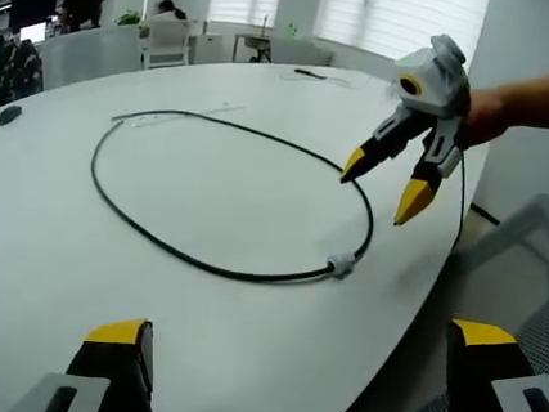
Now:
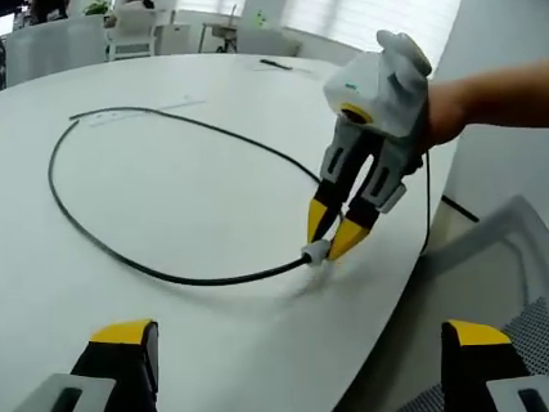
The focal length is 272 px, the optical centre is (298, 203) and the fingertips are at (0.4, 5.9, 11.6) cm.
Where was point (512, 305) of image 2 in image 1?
[538, 296]
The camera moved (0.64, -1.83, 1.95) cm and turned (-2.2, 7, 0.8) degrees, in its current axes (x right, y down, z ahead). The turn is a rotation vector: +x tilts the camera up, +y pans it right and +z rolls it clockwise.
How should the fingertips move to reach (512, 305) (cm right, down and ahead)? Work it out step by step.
Same point in image 1: (538, 296)
Lens distortion: significant, but it mostly cancels in the depth
Corrected for the turn = (538, 296) rotated by (2.2, -7, -0.8) degrees = (483, 274)
Shift in y = 274 - 305 = -31 px
Pixels from centre = 274 - 203 = 71 px
Depth = (focal length * move down - pixels from centre * move ahead) / shift = (272 * (-1.83) - 71 * 1.95) / (-31) = (-497.76 - 138.45) / (-31) = -636.21 / (-31) = 20.5 cm
Right of the camera ~ 22.4 cm
Down from the camera ~ 10.8 cm
Offset = (right, down, depth) - fingertips = (22.4, 10.8, 20.5) - (0.4, 5.9, 11.6) = (22.0, 4.9, 8.9) cm
Between the fingers? no
